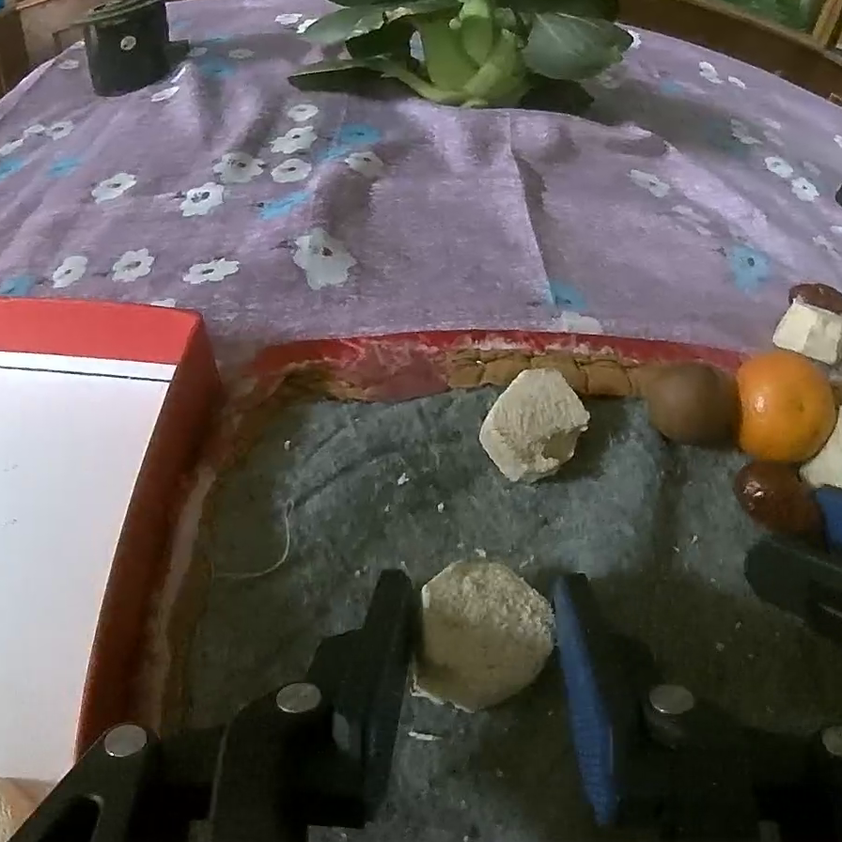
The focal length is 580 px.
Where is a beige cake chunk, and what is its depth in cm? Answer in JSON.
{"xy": [483, 642], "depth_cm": 10.9}
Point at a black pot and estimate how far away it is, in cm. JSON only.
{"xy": [124, 41], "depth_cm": 24.2}
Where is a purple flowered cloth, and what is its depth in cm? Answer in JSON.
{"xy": [395, 219], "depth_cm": 21.1}
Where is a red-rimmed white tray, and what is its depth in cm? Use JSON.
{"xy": [148, 517], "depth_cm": 11.2}
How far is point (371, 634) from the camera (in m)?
0.095
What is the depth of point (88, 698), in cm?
8.2
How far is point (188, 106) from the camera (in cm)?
25.3
